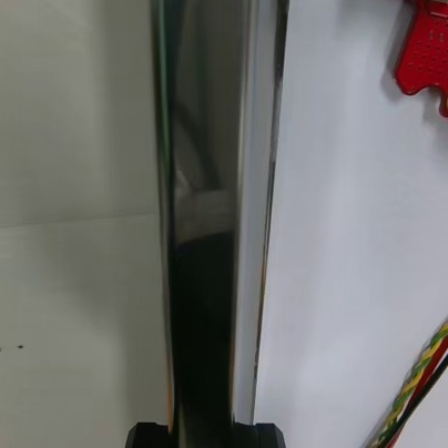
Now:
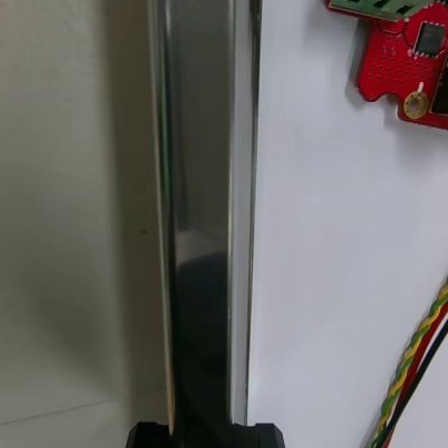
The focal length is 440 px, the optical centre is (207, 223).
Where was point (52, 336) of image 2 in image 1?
out of view
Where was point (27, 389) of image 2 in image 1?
out of view
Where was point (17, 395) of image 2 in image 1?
out of view
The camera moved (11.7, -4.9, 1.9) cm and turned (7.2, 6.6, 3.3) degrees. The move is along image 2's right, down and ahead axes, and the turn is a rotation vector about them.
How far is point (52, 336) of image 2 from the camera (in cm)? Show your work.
In image 1: out of view, so can't triangulate
Depth by eye ≈ 9.9 cm
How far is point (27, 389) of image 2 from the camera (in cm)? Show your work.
In image 1: out of view, so can't triangulate
Depth by eye ≈ 10.2 cm
